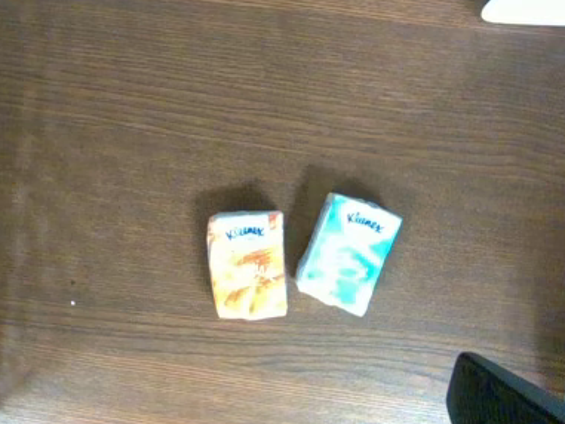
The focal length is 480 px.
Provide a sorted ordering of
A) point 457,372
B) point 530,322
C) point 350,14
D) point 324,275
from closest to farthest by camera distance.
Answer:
point 457,372
point 324,275
point 350,14
point 530,322

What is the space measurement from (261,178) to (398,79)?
0.416 feet

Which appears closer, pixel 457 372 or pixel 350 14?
pixel 457 372

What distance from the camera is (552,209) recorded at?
395 mm

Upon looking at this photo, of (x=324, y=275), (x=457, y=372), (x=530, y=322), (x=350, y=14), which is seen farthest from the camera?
(x=530, y=322)

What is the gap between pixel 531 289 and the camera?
39.7 centimetres

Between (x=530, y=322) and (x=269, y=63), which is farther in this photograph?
(x=530, y=322)

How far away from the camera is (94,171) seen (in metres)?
0.356

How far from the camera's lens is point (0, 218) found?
0.350 metres

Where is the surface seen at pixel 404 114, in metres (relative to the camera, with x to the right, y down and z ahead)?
(0.090, -0.073, 0.380)

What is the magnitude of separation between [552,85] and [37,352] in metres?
0.446

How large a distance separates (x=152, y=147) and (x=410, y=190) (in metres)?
0.200

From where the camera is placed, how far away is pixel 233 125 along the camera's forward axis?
366mm

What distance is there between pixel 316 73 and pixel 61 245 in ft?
0.777

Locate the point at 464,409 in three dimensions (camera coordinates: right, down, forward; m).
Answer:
(0.034, 0.037, 0.095)

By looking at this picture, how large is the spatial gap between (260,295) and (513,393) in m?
0.273

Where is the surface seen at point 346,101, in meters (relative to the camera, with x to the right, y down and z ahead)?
(0.046, -0.084, 0.375)

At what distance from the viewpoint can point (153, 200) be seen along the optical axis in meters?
0.362

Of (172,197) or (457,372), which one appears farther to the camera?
(172,197)

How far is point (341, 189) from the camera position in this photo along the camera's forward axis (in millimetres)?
378

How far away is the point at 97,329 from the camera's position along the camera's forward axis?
36.2cm

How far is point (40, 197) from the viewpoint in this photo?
1.157 feet

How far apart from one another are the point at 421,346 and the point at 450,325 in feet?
0.088
